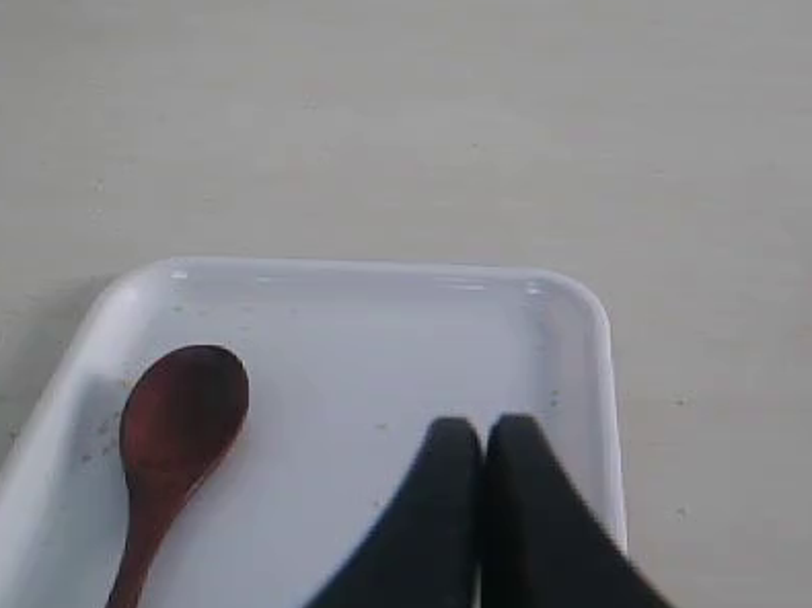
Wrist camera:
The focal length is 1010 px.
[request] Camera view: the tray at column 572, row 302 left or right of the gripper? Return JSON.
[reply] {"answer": "right"}
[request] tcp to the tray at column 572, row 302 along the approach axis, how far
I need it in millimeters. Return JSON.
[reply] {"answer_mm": 258}
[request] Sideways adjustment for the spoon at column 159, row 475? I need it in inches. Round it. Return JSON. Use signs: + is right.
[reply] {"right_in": -4}
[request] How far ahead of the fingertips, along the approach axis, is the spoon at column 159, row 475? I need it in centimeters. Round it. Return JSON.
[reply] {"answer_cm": 17}
